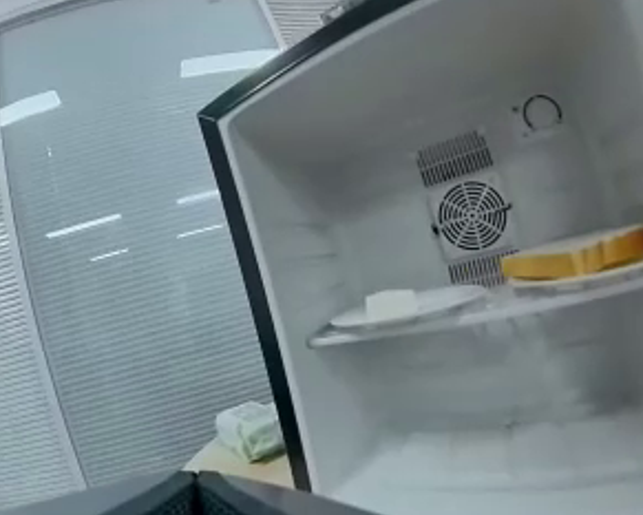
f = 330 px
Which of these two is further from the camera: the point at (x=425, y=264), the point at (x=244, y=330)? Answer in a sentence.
Measured from the camera, the farther of the point at (x=425, y=264) and the point at (x=244, y=330) is the point at (x=244, y=330).
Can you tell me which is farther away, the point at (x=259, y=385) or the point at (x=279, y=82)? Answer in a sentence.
Comparing the point at (x=259, y=385) with the point at (x=279, y=82), the object at greater depth is the point at (x=259, y=385).
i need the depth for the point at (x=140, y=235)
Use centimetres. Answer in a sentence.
Seen from the camera, the point at (x=140, y=235) lies at a depth of 96.2 centimetres.
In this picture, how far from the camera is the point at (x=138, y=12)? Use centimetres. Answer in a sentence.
The point at (x=138, y=12) has a depth from the camera of 110.3 centimetres.
